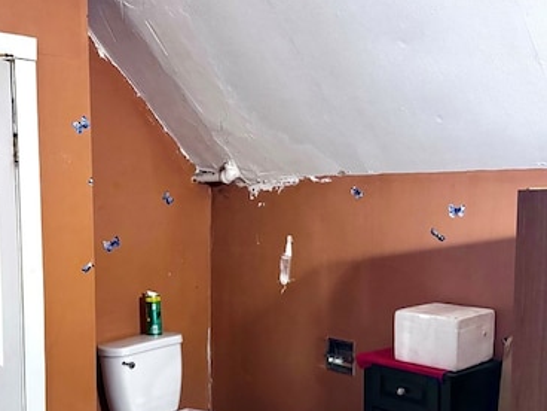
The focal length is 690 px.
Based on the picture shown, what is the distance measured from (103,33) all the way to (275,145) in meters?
0.87

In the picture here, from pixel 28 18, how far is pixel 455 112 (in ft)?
4.66

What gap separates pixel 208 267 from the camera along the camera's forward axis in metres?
3.49

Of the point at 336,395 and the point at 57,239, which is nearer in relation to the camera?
the point at 57,239

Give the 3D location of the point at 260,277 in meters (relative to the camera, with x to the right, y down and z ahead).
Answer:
(-0.06, 0.34, 3.25)

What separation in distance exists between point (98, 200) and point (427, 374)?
1579 millimetres

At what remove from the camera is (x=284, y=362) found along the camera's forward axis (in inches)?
125

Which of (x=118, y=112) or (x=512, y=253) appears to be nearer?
(x=512, y=253)

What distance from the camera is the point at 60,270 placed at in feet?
7.66

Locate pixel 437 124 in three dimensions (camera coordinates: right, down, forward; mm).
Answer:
(550, -269, 2389)

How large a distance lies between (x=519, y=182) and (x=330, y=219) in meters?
0.83

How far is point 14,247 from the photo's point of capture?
2.17 metres

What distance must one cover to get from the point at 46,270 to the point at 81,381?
0.44 meters

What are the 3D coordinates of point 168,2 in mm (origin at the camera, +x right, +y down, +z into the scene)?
(-384, -736, 2555)

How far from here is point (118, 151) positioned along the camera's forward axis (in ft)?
10.1

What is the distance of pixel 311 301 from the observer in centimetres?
304

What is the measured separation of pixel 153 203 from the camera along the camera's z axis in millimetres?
3224

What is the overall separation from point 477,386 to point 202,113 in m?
1.58

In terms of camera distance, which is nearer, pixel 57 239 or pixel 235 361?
pixel 57 239

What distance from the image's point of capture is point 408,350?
236cm

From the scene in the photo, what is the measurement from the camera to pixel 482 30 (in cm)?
199
